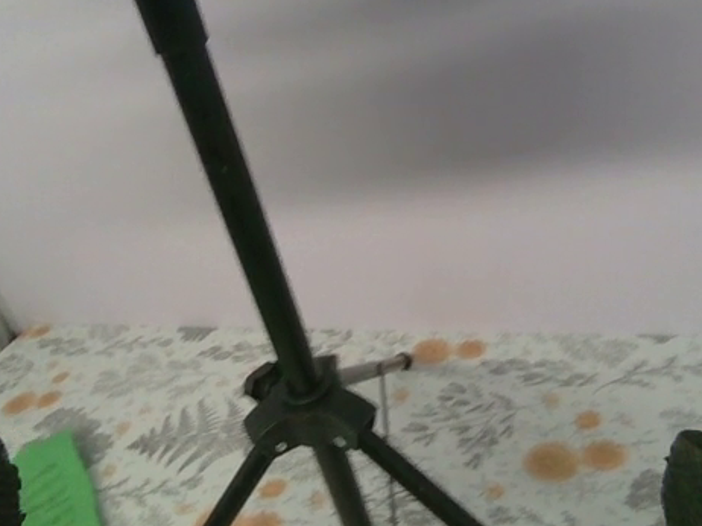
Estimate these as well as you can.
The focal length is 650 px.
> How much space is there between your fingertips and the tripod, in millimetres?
234 millimetres
